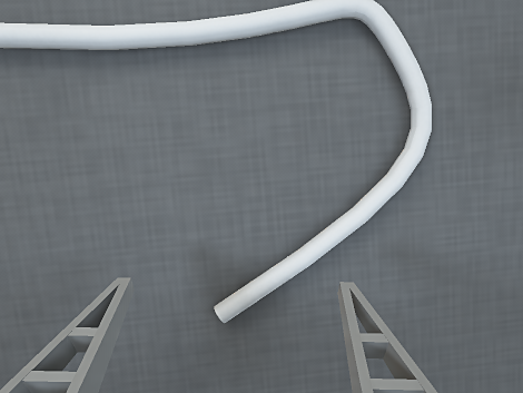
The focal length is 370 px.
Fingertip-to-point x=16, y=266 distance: 0.08 metres.
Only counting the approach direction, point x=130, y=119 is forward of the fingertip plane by 0.04 metres.
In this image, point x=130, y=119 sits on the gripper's left.
